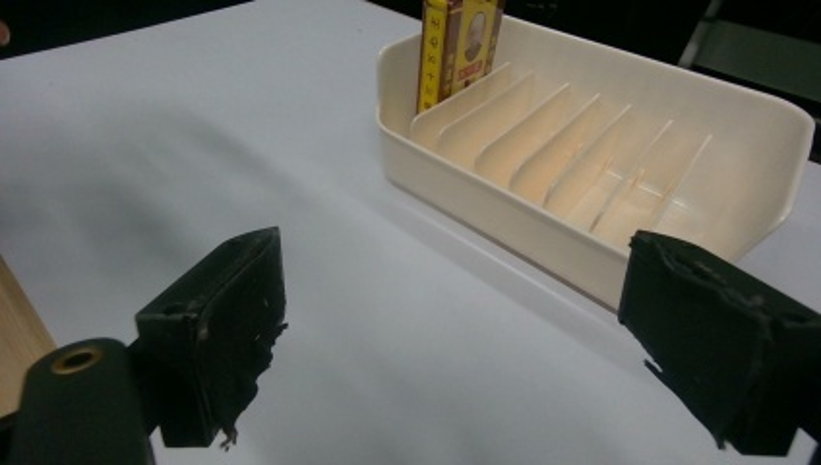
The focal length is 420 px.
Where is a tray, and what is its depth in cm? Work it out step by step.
Location: (504, 221)
Endpoints: (377, 108), (774, 228)
Span in pixels = sqrt((774 - 377)**2 + (228 - 108)**2) = 415 px
Actual span ~ 23.0 cm
Depth = focal length * actual span / span in pixels = 420 * 23.0 / 415 = 23.3 cm
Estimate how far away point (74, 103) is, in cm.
38.4
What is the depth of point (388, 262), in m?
0.268
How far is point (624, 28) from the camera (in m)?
1.607
